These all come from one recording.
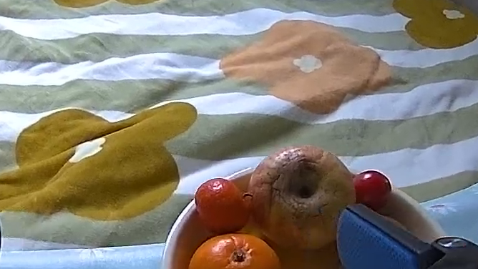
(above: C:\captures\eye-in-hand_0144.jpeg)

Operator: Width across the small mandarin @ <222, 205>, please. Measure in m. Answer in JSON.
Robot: {"estimate_m": 0.038}
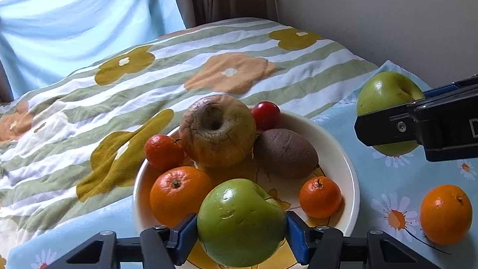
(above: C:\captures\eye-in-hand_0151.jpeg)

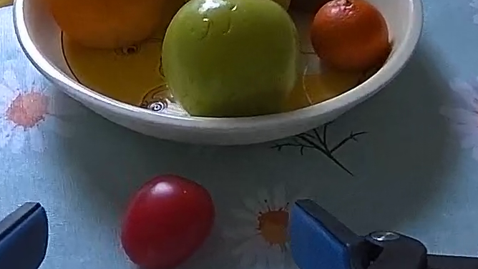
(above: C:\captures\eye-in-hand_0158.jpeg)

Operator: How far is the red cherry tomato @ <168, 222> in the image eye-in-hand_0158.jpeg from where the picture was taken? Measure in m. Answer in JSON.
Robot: {"estimate_m": 0.174}
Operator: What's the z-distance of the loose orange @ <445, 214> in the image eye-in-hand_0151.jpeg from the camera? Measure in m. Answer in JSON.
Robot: {"estimate_m": 0.154}
